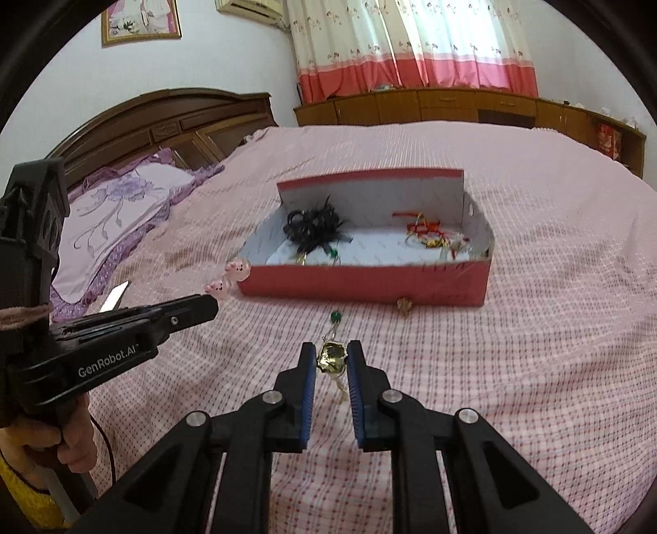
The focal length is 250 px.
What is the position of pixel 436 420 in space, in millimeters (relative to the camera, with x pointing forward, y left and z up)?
(65, -33, -42)

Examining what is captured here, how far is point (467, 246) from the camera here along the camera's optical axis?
27.2 cm

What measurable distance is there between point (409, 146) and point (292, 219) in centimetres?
56.1

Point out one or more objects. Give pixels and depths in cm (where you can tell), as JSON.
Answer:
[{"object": "box", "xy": [369, 283], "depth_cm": 22.2}, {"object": "chain", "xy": [331, 358]}, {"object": "purple pillow", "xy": [119, 205], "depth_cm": 55.5}]

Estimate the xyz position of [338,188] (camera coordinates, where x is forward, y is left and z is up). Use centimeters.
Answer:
(33.9, -1.4, 13.7)

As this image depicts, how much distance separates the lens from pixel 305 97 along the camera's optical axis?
77.41 inches

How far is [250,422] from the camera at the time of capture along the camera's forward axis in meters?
0.063

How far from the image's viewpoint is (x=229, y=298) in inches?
11.24

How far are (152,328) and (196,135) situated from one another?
4.333 feet

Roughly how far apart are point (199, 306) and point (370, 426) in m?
0.137

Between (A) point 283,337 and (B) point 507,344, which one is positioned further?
(A) point 283,337

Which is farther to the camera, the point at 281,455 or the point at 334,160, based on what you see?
the point at 334,160

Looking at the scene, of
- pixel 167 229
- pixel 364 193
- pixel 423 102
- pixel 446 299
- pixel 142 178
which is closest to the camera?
pixel 446 299

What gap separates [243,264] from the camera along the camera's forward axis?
7.03 inches

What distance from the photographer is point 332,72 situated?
1.766m

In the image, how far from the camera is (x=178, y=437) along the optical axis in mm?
52

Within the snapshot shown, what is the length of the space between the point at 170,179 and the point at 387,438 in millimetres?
968

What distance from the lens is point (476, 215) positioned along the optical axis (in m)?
0.253
